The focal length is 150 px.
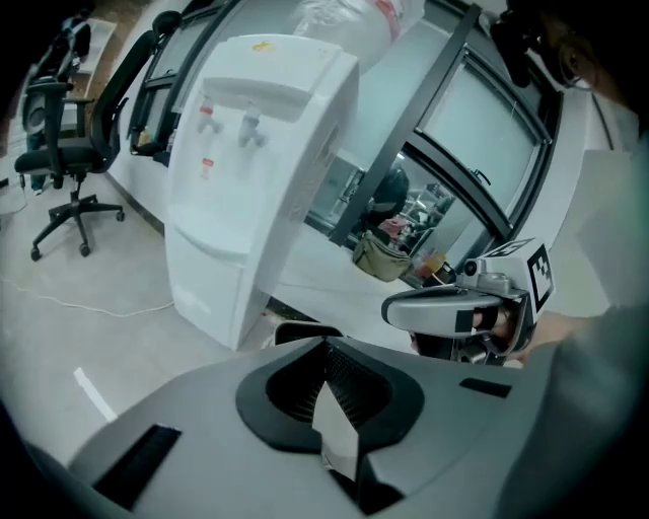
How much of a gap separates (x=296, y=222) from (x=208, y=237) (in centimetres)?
22.7

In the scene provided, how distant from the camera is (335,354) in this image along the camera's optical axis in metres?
0.090

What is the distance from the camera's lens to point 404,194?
2.627ft

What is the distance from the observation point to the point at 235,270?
0.982 feet

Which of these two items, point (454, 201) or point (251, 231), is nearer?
point (251, 231)

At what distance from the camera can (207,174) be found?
0.249 m

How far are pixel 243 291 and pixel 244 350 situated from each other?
36.0 centimetres

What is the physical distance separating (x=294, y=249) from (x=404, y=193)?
72.0cm

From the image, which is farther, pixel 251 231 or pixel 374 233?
pixel 374 233

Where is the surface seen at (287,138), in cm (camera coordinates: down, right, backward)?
(-18.7, -5.4, -19.4)

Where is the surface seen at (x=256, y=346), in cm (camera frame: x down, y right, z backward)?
(35.1, -27.2, -54.6)

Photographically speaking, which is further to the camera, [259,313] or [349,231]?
[349,231]

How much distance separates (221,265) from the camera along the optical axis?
0.301 metres

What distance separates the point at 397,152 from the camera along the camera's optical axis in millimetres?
561

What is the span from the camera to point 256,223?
0.274 metres

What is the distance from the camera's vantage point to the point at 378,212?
89.2 centimetres

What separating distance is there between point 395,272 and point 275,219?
61.5 centimetres
